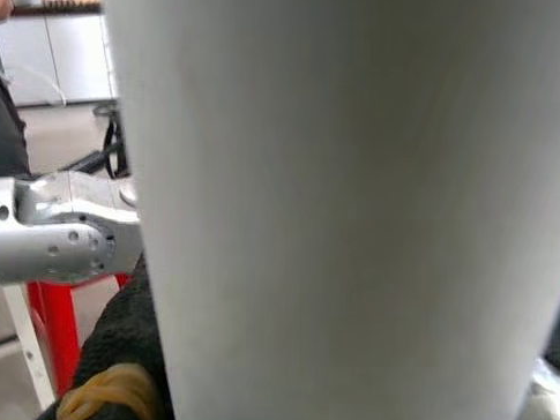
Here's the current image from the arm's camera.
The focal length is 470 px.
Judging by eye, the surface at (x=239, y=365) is 62 millimetres from the camera.
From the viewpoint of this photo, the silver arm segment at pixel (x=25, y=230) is 236 millimetres away.
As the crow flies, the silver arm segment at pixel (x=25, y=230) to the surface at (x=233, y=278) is 219 millimetres.
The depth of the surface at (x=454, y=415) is 64 millimetres.
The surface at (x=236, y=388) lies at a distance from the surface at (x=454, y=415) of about 29 millimetres.
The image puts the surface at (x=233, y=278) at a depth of 57 millimetres.
